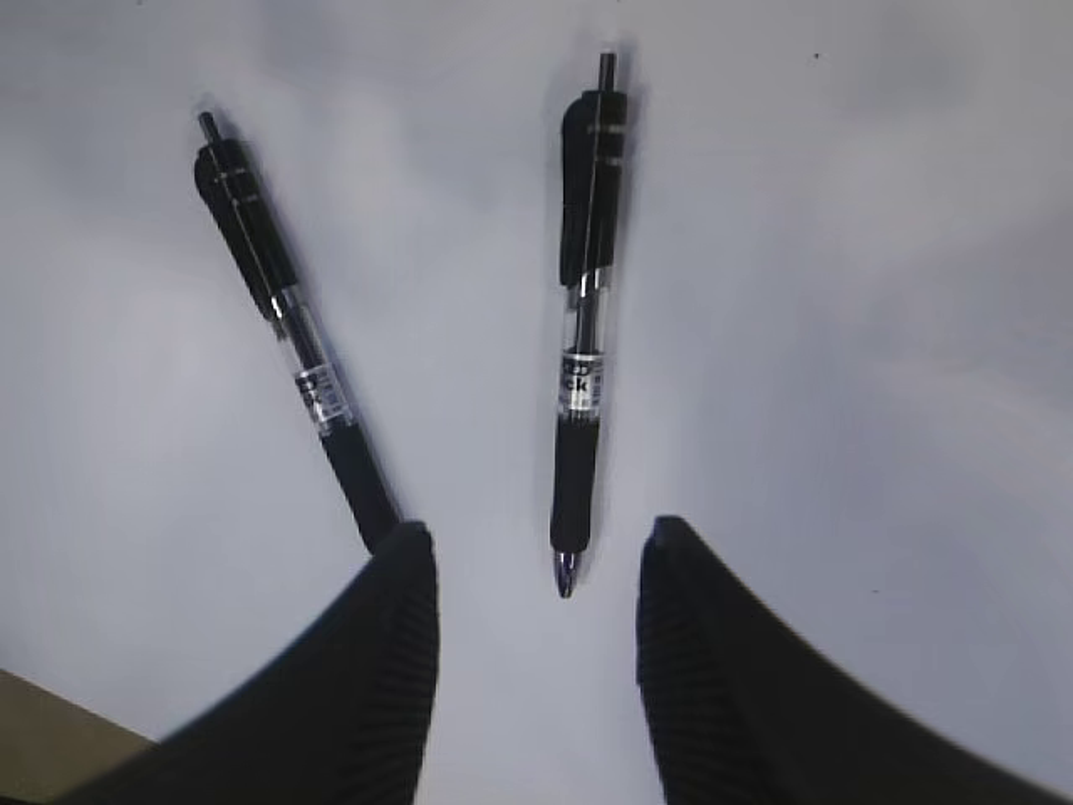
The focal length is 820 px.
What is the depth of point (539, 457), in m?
0.24
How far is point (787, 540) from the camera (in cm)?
22.8
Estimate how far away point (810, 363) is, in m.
0.22
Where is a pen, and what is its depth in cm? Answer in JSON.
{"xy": [594, 121], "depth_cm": 20.4}
